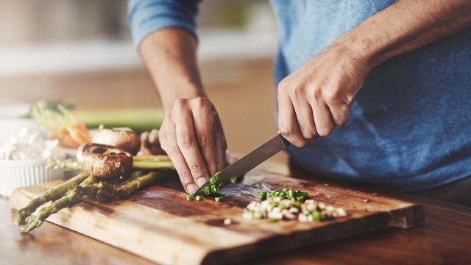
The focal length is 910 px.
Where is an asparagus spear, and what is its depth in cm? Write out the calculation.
Position in the image: (90, 191)
Edges: (20, 228), (160, 174)
Apparent size = √((160 - 20)² + (228 - 174)²) = 150 px
Physical size ≈ 14.4 cm
Distance = focal length · physical size / apparent size = 910 · 14.4 / 150 = 87.4 cm
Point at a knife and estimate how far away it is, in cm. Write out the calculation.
Position in the image: (250, 160)
Edges: (194, 194), (285, 139)
Apparent size = √((285 - 194)² + (194 - 139)²) = 106 px
Physical size ≈ 10.8 cm
Distance = focal length · physical size / apparent size = 910 · 10.8 / 106 = 92.7 cm
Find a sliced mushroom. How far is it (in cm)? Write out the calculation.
Position in the image: (104, 160)
Edges: (76, 154), (131, 165)
Apparent size = √((131 - 76)² + (165 - 154)²) = 56 px
Physical size ≈ 5.6 cm
Distance = focal length · physical size / apparent size = 910 · 5.6 / 56 = 91.0 cm
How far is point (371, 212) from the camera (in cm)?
81.9
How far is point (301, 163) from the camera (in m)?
1.123
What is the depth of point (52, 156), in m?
0.964
